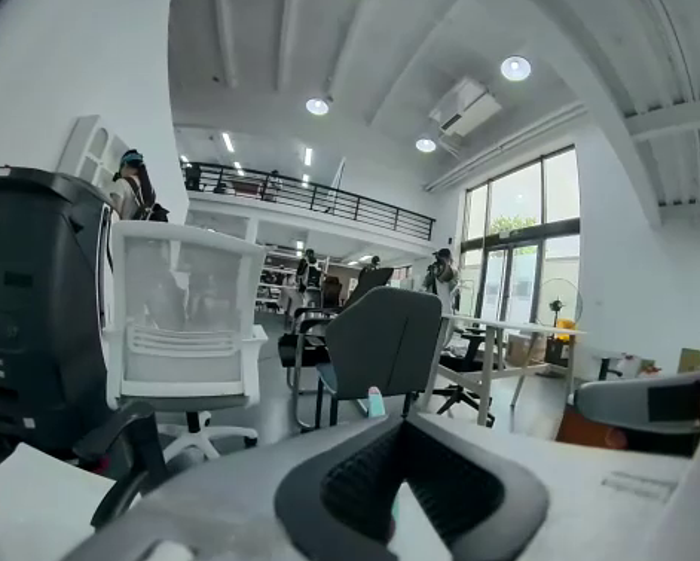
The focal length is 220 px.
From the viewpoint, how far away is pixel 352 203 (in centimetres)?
580.1

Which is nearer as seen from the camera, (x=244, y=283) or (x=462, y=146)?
(x=244, y=283)

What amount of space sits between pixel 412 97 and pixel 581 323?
5.59 m

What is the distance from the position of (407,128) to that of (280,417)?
6.41 metres

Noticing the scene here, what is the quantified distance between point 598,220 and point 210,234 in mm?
4265

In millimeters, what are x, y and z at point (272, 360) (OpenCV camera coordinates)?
(-795, 790, 2172)

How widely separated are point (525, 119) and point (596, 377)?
15.651ft

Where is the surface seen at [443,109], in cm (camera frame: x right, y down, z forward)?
(174.5, -357.4, 376.8)

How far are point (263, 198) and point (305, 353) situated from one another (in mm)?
5402

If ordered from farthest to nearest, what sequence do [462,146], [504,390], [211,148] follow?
1. [211,148]
2. [462,146]
3. [504,390]

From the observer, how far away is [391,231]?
226.60 inches

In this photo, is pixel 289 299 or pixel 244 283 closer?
pixel 244 283

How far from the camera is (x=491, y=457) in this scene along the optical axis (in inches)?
2.02

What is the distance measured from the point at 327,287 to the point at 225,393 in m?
4.29

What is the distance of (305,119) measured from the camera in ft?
17.49

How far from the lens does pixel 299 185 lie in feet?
19.76

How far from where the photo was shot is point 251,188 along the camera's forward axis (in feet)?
18.38

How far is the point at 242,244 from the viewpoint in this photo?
620mm

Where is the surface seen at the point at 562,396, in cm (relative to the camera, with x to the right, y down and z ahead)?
(216.6, 120.1, 149.7)

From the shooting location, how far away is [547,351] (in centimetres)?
238.9

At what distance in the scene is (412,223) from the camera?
6.08 m

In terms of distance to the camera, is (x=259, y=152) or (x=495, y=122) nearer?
(x=495, y=122)

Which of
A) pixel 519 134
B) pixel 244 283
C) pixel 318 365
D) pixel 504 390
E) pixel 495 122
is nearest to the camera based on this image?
pixel 244 283
